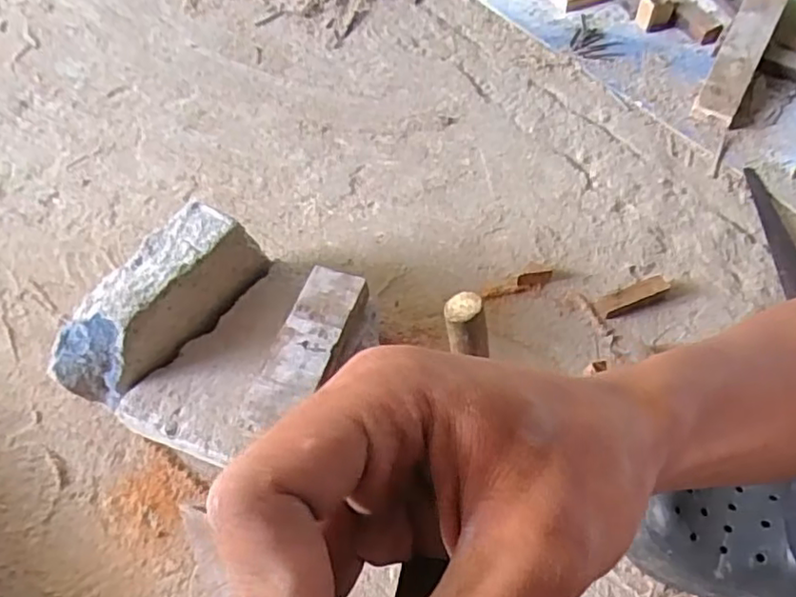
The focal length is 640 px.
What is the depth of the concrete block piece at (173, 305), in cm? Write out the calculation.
Opposite edges: (65, 389), (242, 225)
True span ≈ 21.8 cm
Span in the image = √((242 - 65)² + (389 - 225)²) = 241 px
Distance = focal length × true span / span in the image = 640 × 21.8 / 241 = 57.9 cm
